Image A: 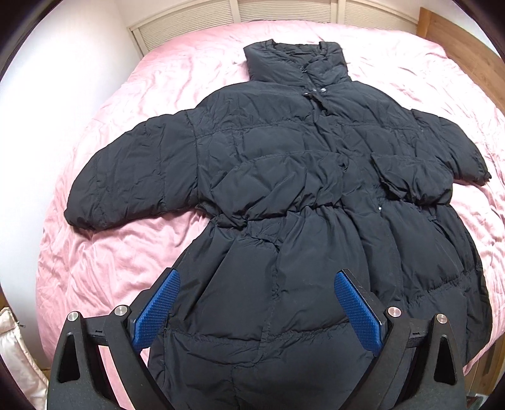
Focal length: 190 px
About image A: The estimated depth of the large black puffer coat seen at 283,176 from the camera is 24.9 cm.
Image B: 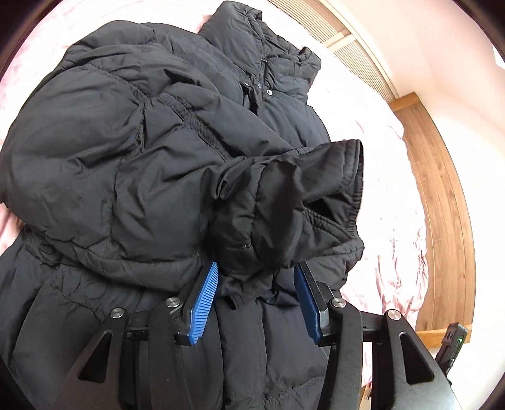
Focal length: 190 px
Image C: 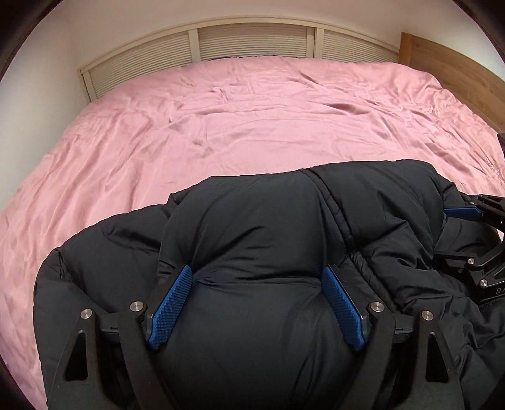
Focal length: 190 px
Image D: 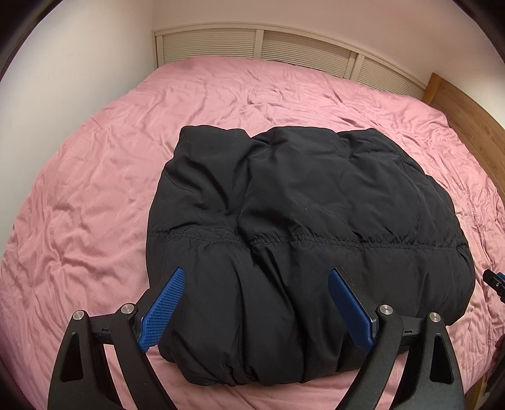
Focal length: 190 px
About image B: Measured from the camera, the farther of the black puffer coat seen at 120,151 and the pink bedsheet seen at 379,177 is the pink bedsheet.
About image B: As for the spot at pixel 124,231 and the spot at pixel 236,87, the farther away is the spot at pixel 236,87.
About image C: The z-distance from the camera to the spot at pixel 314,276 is 9.6 cm.
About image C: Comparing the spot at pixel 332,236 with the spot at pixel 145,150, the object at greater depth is the spot at pixel 145,150.
